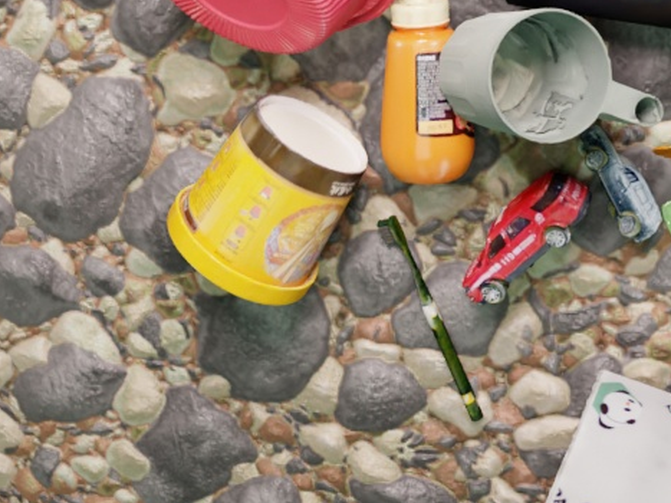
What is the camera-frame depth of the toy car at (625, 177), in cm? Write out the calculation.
Edge pixels: (591, 125), (650, 239)
True span across the line of sight ≈ 9.0 cm
Span in the image = √((650 - 591)² + (239 - 125)²) = 128 px
Focal length ≈ 1320 px
Depth = focal length · true span / span in the image = 1320 · 9.0 / 128 = 92.8 cm
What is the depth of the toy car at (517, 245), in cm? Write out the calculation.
Edge pixels: (465, 291), (585, 183)
True span across the line of sight ≈ 11.7 cm
Span in the image = √((585 - 465)² + (291 - 183)²) = 161 px
Depth = focal length · true span / span in the image = 1320 · 11.7 / 161 = 95.9 cm
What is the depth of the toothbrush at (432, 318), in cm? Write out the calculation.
Edge pixels: (385, 217), (481, 416)
True span across the line of sight ≈ 17.2 cm
Span in the image = √((481 - 385)² + (416 - 217)²) = 221 px
Depth = focal length · true span / span in the image = 1320 · 17.2 / 221 = 102.7 cm
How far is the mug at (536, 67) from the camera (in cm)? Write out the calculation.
Edge pixels: (456, 112), (653, 95)
True span across the line of sight ≈ 13.1 cm
Span in the image = √((653 - 456)² + (112 - 95)²) = 198 px
Depth = focal length · true span / span in the image = 1320 · 13.1 / 198 = 87.3 cm
